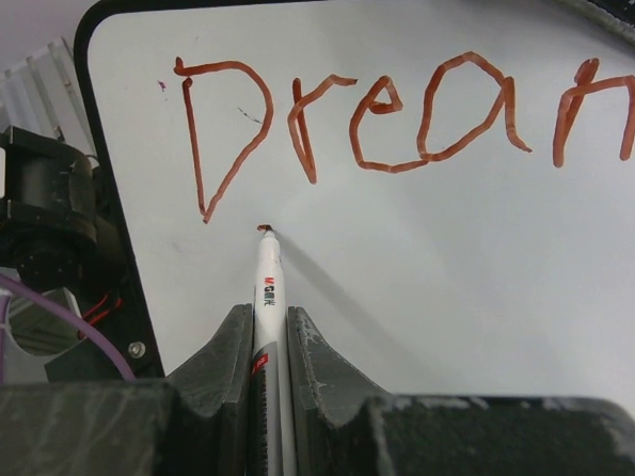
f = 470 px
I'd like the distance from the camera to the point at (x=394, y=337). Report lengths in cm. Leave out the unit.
20.7
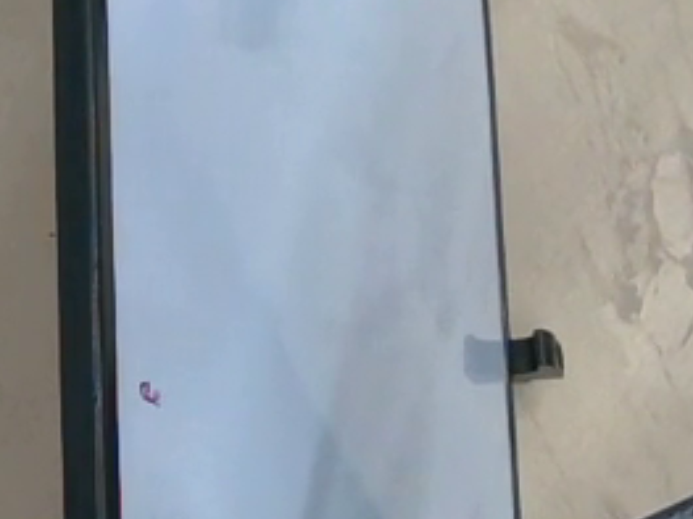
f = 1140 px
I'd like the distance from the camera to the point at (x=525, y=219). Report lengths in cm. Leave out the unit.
45.4
